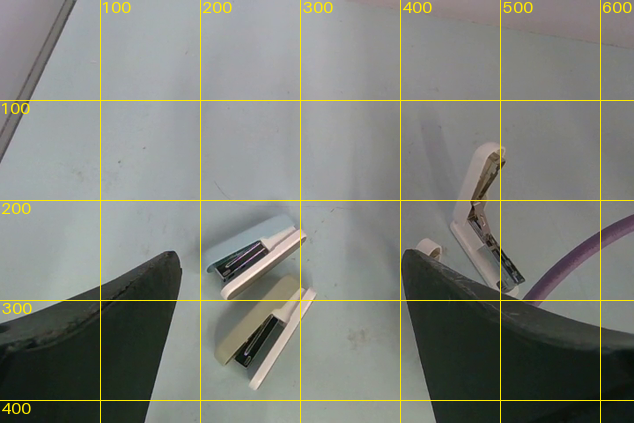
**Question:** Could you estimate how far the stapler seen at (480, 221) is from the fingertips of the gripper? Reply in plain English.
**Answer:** About 337mm.

